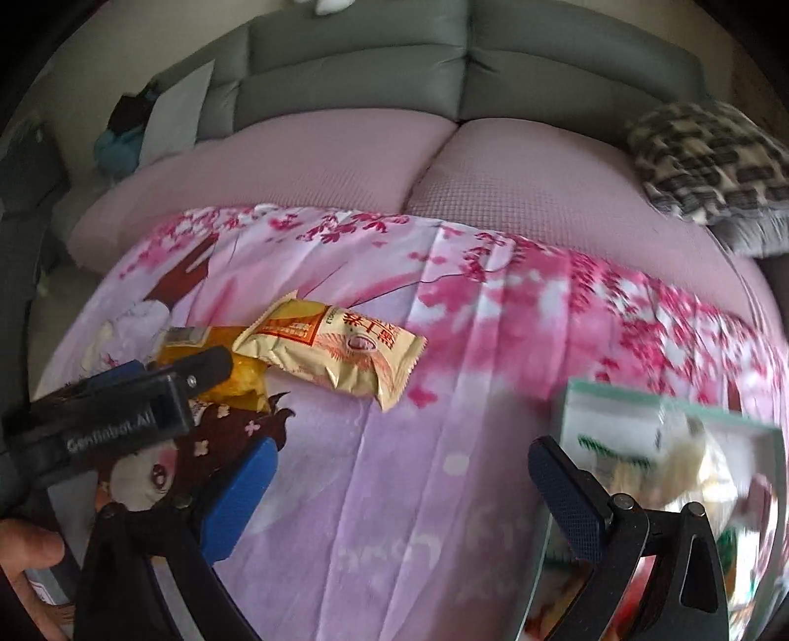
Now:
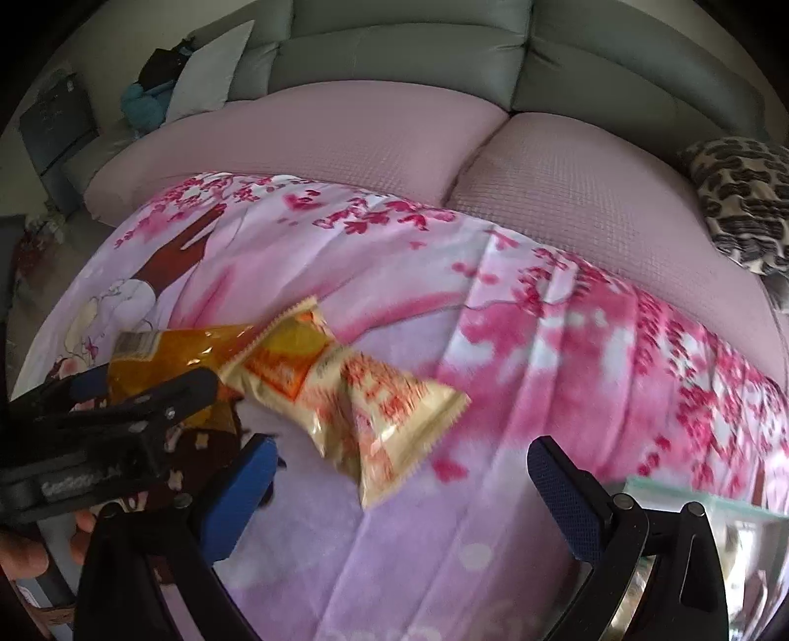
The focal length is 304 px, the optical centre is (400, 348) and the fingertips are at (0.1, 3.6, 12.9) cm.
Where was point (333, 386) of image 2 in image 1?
[339, 329]
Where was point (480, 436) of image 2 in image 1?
[443, 370]
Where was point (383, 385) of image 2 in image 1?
[376, 325]
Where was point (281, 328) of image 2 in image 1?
[285, 305]
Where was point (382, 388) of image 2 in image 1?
[376, 327]
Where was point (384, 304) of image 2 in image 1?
[359, 288]
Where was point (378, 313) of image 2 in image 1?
[356, 295]
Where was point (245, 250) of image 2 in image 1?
[243, 264]
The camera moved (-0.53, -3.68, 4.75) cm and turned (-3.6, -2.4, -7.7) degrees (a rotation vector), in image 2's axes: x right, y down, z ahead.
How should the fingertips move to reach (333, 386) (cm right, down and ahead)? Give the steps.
Same point in image 1: (339, 329)
Lens distortion: small
With the camera's turn undone = (339, 329) rotated by (3.6, 2.4, 7.7) degrees = (356, 303)
Shift in y = 303 − 386 = -83 px
Pixels from centre = 303 − 348 = -45 px
Depth = (focal length × move down − pixels from centre × move ahead) ÷ shift = (304 × (-3.68) − (-45) × 4.75) ÷ (-83) = (-1118.72 − (-213.75)) ÷ (-83) = -904.97 ÷ (-83) = 10.9 cm
Right of the camera = (x − centre x) × depth ÷ focal length = (333 − 400) × 10.9 ÷ 304 = -2.4 cm
Down from the camera = (y − centre y) × depth ÷ focal length = (386 − 348) × 10.9 ÷ 304 = 1.4 cm
From the fingertips = (right, down, depth) − fingertips = (-2.4, 1.4, 10.9) − (0.1, 3.6, 12.9) = (-2.5, -2.2, -2.0) cm
Is that point where the fingertips would close? no
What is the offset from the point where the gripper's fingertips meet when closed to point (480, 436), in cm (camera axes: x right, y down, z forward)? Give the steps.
Same point in image 1: (443, 370)
Lens distortion: small
With the camera's turn undone = (443, 370) rotated by (3.6, 2.4, 7.7) degrees = (454, 357)
Shift in y = 357 − 436 = -79 px
Pixels from centre = 357 − 348 = 9 px
Depth = (focal length × move down − pixels from centre × move ahead) ÷ shift = (304 × (-3.68) − 9 × 4.75) ÷ (-79) = (-1118.72 − 42.75) ÷ (-79) = -1161.47 ÷ (-79) = 14.7 cm
Right of the camera ≈ 4.1 cm
Down from the camera ≈ 4.5 cm
From the fingertips = (right, down, depth) − fingertips = (4.1, 4.5, 14.7) − (0.1, 3.6, 12.9) = (4.0, 0.9, 1.8) cm
Is that point where the fingertips would close? maybe
